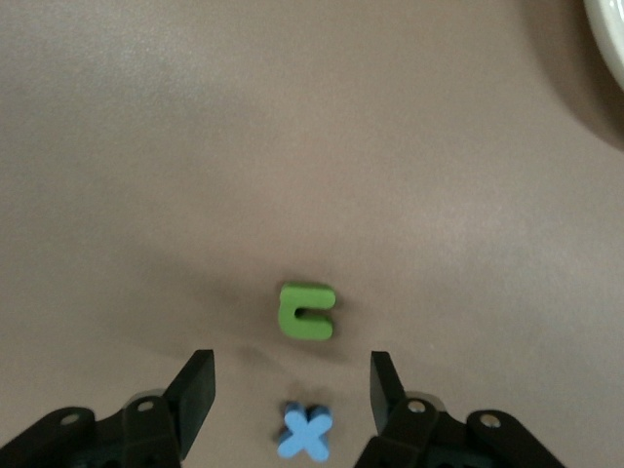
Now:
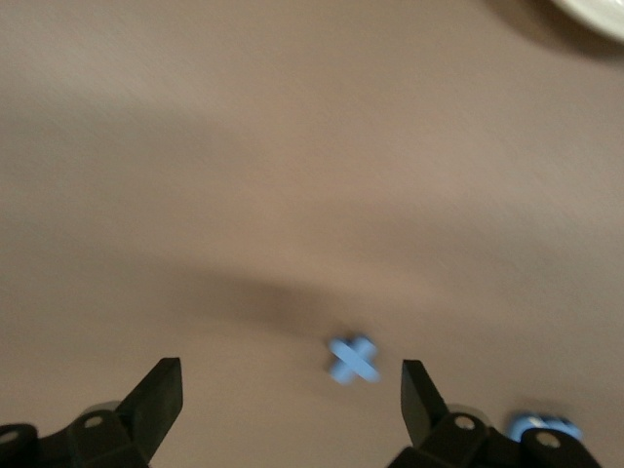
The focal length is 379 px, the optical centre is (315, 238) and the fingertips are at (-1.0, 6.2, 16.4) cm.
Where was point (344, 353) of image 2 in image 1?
[297, 426]
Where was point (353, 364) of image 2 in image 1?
[303, 438]
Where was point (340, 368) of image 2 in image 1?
[288, 441]
